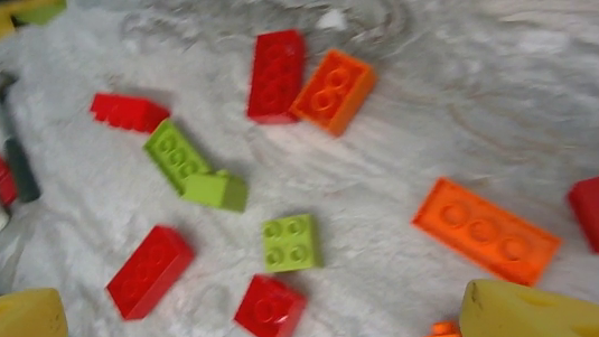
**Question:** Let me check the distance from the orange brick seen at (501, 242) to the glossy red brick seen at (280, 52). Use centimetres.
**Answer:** 17.8 cm

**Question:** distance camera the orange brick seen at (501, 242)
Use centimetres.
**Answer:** 21.8 cm

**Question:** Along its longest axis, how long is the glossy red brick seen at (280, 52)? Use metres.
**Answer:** 0.066 m

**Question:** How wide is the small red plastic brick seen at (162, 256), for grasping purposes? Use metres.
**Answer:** 0.035 m

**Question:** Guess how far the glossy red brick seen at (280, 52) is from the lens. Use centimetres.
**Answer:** 30.5 cm

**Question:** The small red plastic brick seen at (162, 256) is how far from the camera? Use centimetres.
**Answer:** 30.4 cm

